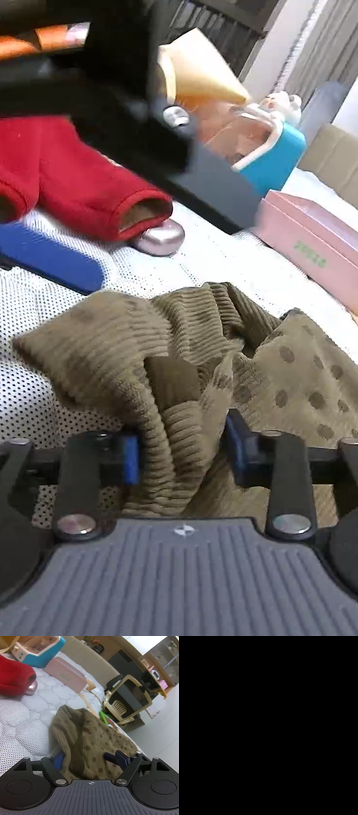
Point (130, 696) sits 115 centimetres from the camera.
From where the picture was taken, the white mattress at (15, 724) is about 14 centimetres away.
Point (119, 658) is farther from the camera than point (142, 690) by 55 centimetres.
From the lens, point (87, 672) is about 130 centimetres away.
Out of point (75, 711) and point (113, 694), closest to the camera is point (75, 711).
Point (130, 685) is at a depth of 108 centimetres.
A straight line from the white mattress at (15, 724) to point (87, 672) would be 138 centimetres long.
